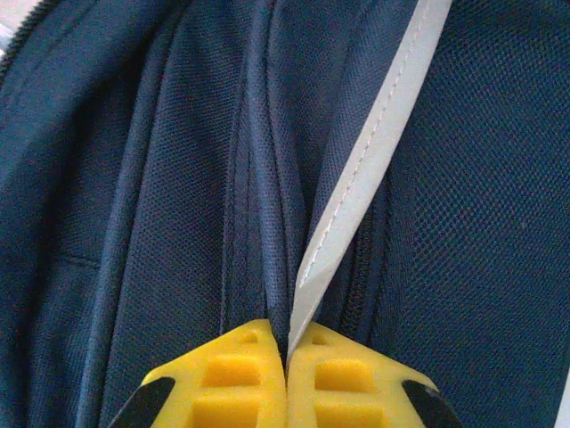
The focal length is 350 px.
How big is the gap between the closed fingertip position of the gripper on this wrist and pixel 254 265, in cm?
2.2

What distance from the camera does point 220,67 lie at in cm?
10.4

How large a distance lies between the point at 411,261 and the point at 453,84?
0.06m

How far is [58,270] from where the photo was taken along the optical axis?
0.12 meters

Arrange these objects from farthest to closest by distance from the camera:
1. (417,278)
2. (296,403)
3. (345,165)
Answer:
(417,278) → (345,165) → (296,403)

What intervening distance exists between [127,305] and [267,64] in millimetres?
75

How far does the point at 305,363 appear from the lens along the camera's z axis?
0.07 m

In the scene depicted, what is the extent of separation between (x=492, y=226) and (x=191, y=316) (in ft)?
0.31

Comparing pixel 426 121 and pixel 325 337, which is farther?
pixel 426 121

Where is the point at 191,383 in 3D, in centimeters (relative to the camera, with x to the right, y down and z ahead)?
(-1.6, 3.1, 6.3)

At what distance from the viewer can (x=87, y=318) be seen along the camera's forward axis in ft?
0.36

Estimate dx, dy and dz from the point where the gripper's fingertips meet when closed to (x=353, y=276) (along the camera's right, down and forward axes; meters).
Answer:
(0.018, -0.016, 0.003)

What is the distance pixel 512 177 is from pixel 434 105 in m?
0.03

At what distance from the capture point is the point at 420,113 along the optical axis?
0.343 feet

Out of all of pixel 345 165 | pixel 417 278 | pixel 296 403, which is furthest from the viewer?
pixel 417 278

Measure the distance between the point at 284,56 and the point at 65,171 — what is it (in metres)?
0.08

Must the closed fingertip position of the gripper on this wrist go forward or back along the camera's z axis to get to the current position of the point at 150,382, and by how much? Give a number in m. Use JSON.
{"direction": "back", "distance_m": 0.031}

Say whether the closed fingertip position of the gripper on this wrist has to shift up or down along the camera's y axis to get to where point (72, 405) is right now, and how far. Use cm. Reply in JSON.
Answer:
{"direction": "down", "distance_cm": 2.9}

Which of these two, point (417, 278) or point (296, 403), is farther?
point (417, 278)

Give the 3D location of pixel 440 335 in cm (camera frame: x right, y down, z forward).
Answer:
(4.7, 3.6, 10.2)

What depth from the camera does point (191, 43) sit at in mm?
103

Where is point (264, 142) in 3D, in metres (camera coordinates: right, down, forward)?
(-0.004, -0.017, 0.084)

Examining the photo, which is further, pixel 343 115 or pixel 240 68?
pixel 240 68

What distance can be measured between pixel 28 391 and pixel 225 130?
0.357 ft

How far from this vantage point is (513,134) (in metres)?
0.11

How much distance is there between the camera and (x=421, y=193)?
10.3 cm

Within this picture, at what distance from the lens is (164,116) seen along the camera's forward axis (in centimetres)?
10.0
